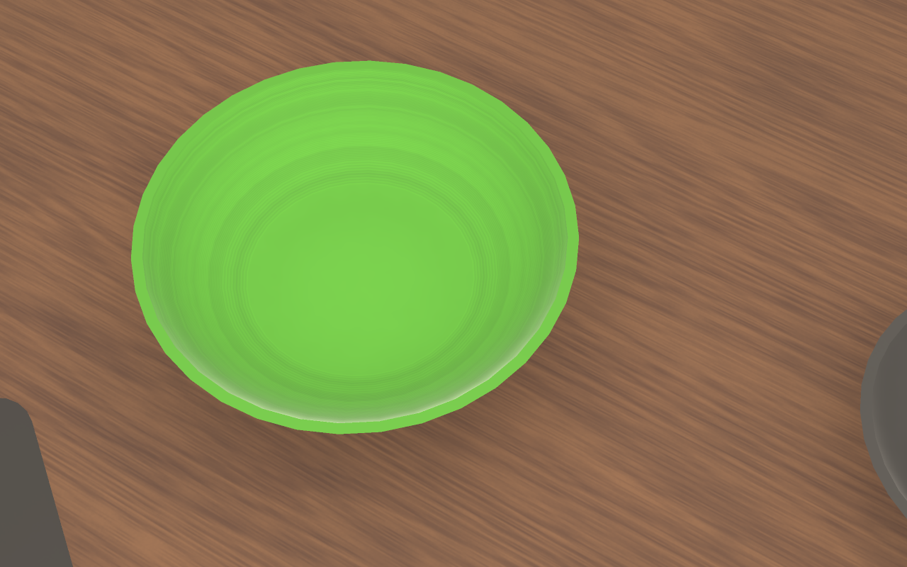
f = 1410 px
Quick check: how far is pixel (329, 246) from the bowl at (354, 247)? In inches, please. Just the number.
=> 0.3
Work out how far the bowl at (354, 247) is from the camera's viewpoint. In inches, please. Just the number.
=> 15.9
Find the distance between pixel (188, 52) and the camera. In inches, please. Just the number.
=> 17.7
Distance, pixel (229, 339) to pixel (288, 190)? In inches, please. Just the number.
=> 2.1
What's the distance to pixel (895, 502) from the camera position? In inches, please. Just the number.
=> 13.7
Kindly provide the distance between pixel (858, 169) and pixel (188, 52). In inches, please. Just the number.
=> 8.3
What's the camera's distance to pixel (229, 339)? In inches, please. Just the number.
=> 15.1
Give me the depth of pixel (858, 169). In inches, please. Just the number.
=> 16.6
